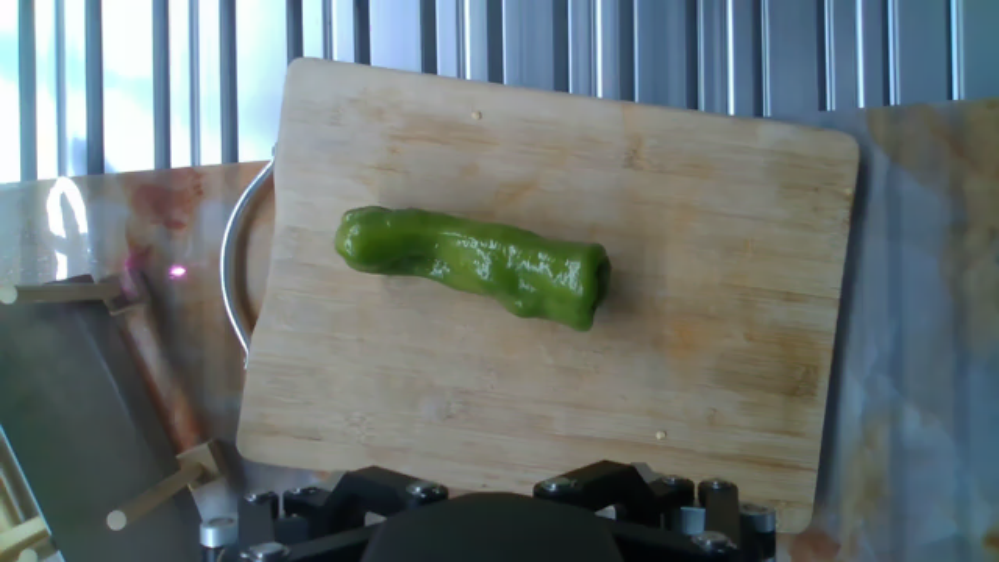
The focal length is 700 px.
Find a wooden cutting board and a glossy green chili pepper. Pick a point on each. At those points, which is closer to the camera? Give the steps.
Wooden cutting board: at (408, 381), depth ~ 40.8 cm
Glossy green chili pepper: at (547, 275), depth ~ 36.3 cm
Depths: 36.3 < 40.8
Closer to the camera: glossy green chili pepper
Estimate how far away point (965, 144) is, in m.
0.430
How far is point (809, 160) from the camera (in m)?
0.411
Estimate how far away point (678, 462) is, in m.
0.411
